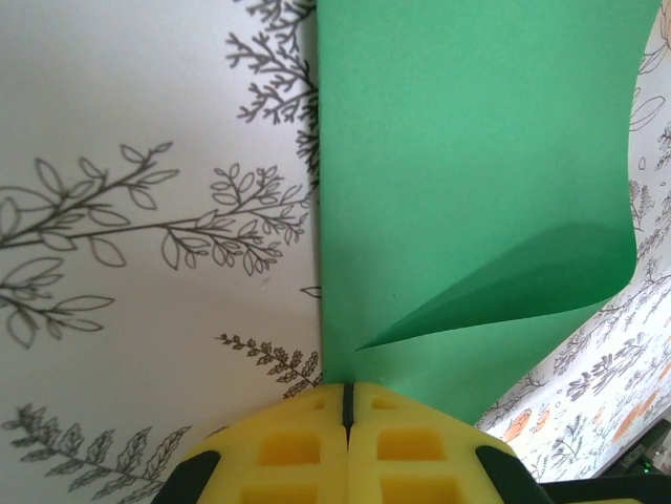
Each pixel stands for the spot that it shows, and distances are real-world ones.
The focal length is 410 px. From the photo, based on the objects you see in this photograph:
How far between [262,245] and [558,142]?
0.258ft

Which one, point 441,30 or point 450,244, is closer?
point 441,30

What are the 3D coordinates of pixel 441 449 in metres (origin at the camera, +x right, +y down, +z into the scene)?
(0.017, 0.032, 0.066)

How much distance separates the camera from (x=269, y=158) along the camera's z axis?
0.060 metres

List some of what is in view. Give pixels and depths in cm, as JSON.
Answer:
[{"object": "paper plane", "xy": [472, 158], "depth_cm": 8.4}]

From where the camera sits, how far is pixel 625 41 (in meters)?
0.099

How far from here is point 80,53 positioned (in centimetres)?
4.3

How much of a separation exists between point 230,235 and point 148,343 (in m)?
0.020

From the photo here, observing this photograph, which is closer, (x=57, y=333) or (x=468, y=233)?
(x=57, y=333)

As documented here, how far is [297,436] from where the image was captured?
7.0cm

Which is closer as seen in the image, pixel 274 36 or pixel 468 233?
pixel 274 36

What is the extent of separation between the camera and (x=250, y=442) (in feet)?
0.219

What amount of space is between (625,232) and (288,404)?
12.6 centimetres

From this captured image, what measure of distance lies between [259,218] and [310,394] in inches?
1.58

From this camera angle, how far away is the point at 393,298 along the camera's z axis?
0.088 metres

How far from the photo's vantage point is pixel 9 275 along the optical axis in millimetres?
48

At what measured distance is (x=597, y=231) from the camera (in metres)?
0.127

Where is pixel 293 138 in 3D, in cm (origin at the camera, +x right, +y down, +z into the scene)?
(-0.7, -1.7, 6.1)
